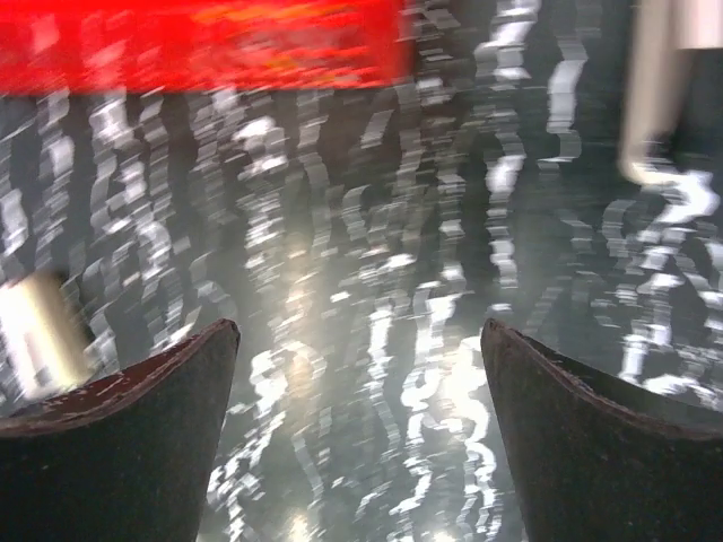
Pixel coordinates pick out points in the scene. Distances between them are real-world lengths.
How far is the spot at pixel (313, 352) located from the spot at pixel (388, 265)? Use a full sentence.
The distance from the spot at pixel (313, 352) to the spot at pixel (388, 265) is 9.7 cm.
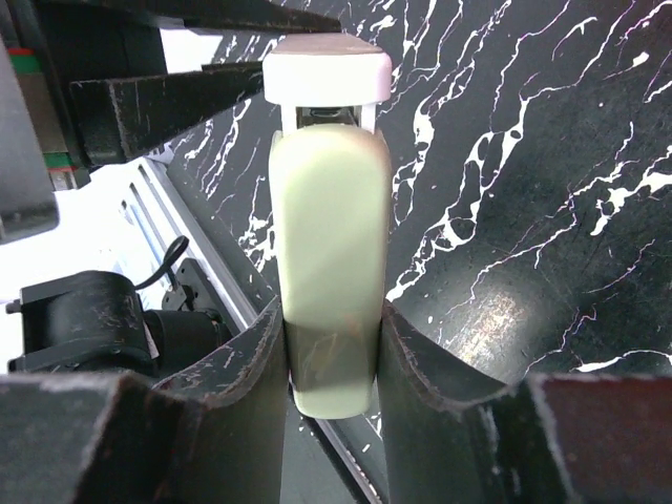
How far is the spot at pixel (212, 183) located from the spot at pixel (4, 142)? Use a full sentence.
The distance from the spot at pixel (212, 183) to the spot at pixel (4, 142) is 39.4 cm.
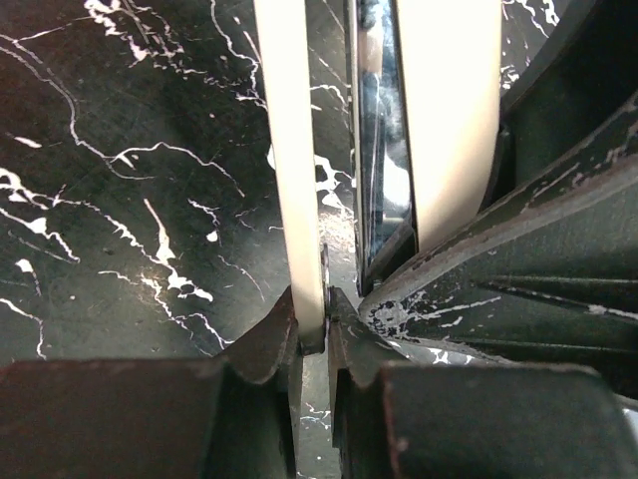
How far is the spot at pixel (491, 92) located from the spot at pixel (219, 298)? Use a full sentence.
The distance from the spot at pixel (491, 92) to the spot at pixel (219, 298) is 17.5 cm.
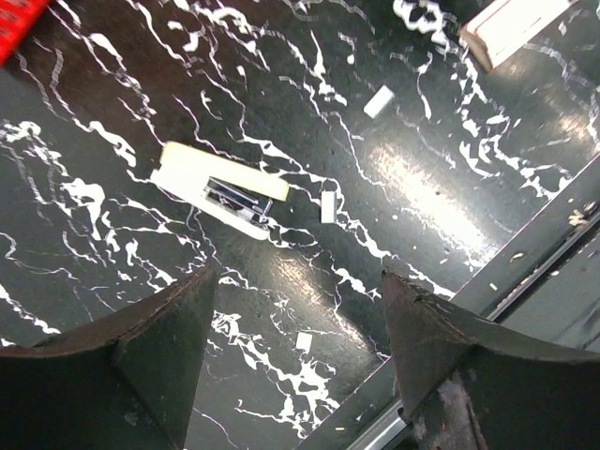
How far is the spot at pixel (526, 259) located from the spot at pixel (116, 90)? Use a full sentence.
The distance from the spot at pixel (526, 259) to the spot at pixel (116, 90) is 38.2 cm.
